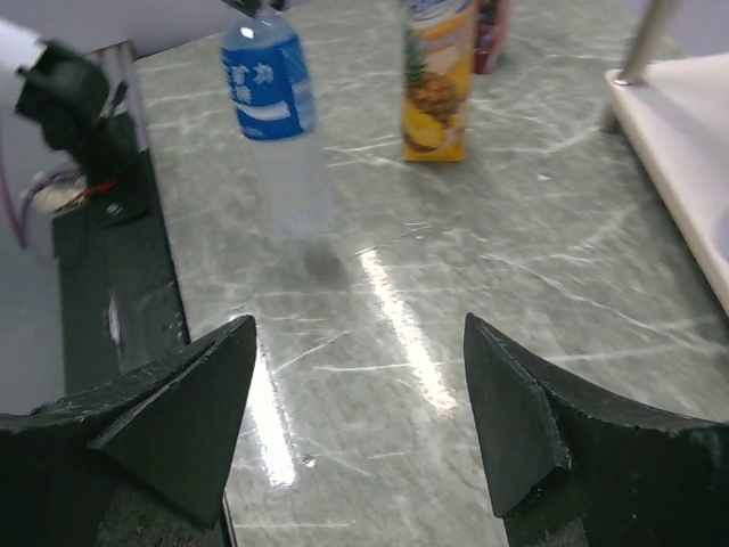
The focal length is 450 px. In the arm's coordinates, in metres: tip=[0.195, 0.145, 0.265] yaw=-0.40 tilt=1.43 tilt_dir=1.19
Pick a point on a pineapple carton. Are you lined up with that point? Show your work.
Pineapple carton: at (439, 25)
Spot straight below the gripper: (399, 459)
Gap right in the picture: about 0.051 m
Gap up in the picture: about 0.321 m
Picture right, in the arm's axes = (cos(yaw), sin(yaw)) = (cos(-0.40), sin(-0.40)) = (0.921, -0.389)
Picture up, in the arm's axes = (-sin(yaw), cos(yaw)) = (0.389, 0.921)
Move = gap right * picture right + gap up * picture up = 0.051 * (0.921, -0.389) + 0.321 * (0.389, 0.921) = (0.172, 0.276) m
New position = tip + move = (0.195, 0.145) + (0.172, 0.276) = (0.367, 0.421) m
Length of the move = sqrt(0.172^2 + 0.276^2) = 0.325 m
Lined up (within 0.02 m)? 0.325 >= 0.02, so no
